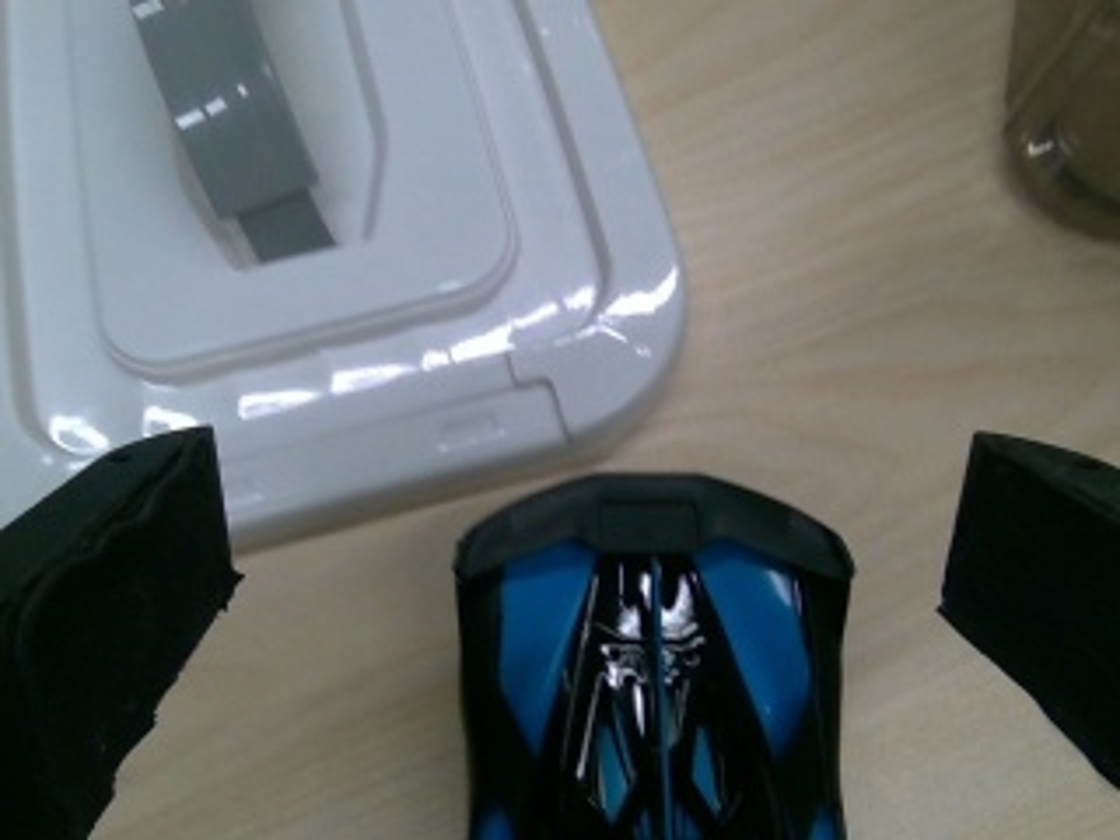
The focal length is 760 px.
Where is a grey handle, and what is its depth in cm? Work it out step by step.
Position in the image: (232, 131)
Edges: (179, 142), (284, 102)
Apparent span = √((284 - 179)² + (142 - 102)²) = 112 px
Real span ≈ 2.4 cm
Distance from the camera = focal length · real span / apparent span = 760 · 2.4 / 112 = 16.3 cm
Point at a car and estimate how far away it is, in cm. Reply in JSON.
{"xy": [652, 677], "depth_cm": 12.1}
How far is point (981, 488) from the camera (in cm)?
8.5
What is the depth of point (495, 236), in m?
0.180
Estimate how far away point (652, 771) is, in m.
0.117
